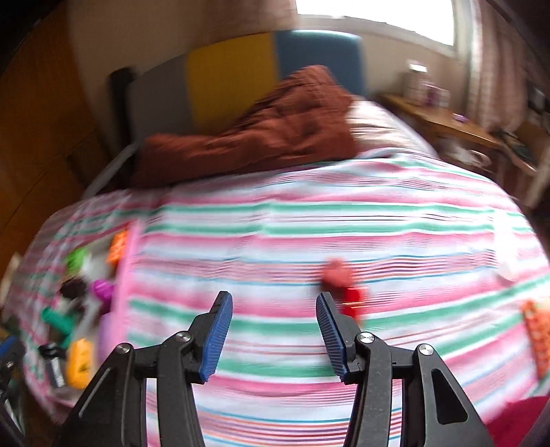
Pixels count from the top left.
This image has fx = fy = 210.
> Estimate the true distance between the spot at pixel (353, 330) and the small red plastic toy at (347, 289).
~0.132 m
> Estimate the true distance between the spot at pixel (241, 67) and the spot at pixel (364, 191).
~0.738 m
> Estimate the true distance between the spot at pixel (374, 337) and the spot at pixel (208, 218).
~0.292 m
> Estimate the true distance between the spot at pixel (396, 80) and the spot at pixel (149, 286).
~1.400 m
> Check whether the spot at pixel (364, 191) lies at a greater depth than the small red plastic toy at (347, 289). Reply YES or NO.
YES
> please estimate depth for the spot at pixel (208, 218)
~0.318 m
